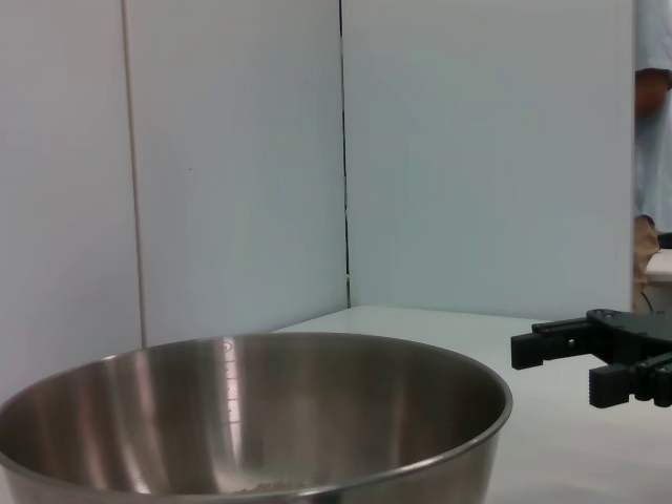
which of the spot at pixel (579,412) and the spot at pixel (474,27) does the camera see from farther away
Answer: The spot at pixel (474,27)
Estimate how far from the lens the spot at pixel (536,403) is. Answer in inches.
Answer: Approximately 20.7 in
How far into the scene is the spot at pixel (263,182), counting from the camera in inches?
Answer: Approximately 32.2 in
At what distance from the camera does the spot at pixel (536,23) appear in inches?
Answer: Approximately 31.9 in
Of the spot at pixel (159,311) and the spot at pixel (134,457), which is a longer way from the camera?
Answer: The spot at pixel (159,311)
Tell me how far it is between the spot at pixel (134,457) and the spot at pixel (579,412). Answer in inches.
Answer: Approximately 13.6 in
